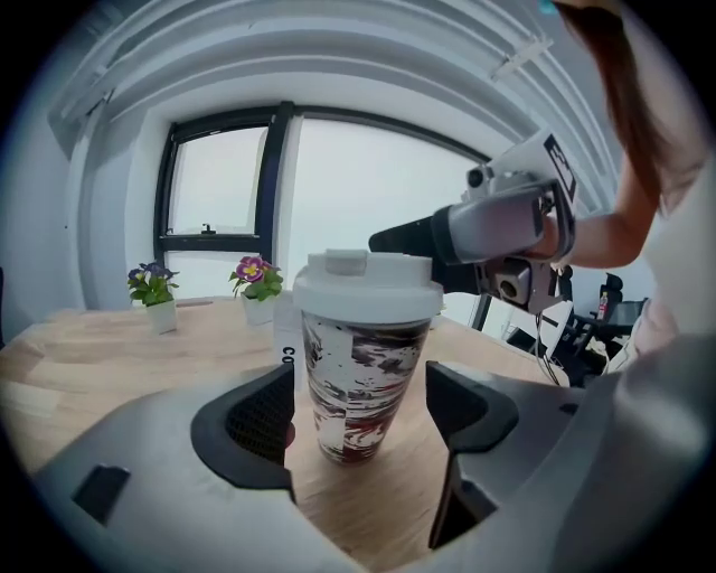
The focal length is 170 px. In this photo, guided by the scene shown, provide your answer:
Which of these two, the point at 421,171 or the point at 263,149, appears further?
the point at 421,171

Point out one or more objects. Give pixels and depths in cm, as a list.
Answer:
- travel cup (364, 358): 7.2 cm

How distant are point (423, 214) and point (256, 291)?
3.578 feet

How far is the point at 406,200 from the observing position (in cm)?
101.4

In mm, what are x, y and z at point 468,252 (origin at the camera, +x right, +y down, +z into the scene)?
(43, -13, 60)

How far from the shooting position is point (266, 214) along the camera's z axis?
0.83 meters

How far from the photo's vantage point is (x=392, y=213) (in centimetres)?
102.3

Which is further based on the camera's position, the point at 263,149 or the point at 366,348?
the point at 263,149

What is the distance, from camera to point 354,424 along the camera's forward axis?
0.09 meters

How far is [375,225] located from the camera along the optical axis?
3.381 feet

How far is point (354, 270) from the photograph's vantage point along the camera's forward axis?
7.1cm

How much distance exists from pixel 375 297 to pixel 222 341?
34.3 centimetres

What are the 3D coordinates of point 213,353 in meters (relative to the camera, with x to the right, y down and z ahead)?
(-0.253, 0.118, 0.222)

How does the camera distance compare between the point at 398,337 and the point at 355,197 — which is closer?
the point at 398,337

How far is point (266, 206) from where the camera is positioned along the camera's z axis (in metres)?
0.82

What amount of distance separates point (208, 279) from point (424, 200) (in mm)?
1562

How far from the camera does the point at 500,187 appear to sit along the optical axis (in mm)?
103

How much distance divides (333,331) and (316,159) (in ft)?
3.76
